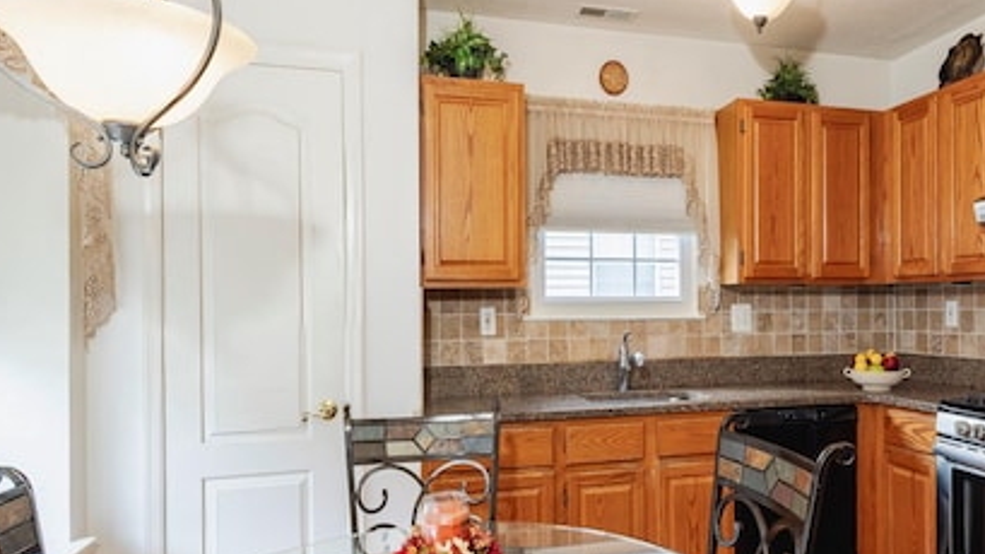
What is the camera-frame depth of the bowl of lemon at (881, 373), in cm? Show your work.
Edge pixels: (842, 372), (911, 372)
Actual span across the line of sight: about 31.4 cm
Span in the image = 911 - 842 = 69 px
Focal length: about 730 px
Depth = focal length * actual span / span in the image = 730 * 31.4 / 69 = 332.2 cm
